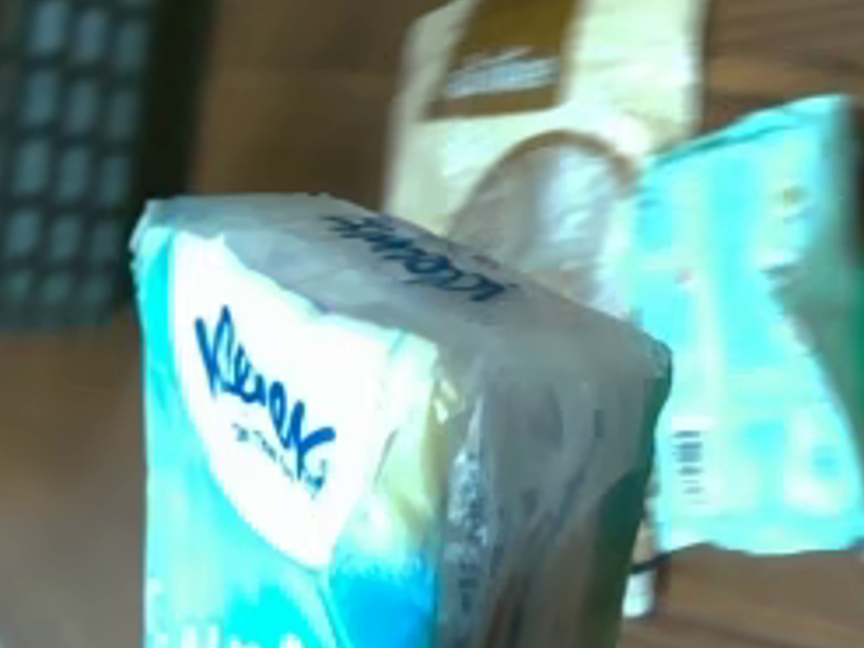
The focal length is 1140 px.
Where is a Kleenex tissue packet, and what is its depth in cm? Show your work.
Location: (746, 201)
Edge pixels: (735, 123), (772, 552)
Apparent size = sqrt((772 - 735)^2 + (552 - 123)^2) = 431 px
Actual size: about 12.4 cm
Distance = focal length * actual size / apparent size = 1140 * 12.4 / 431 = 32.8 cm
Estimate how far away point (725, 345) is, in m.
0.331
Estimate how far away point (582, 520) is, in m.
0.095
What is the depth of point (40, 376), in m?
0.822
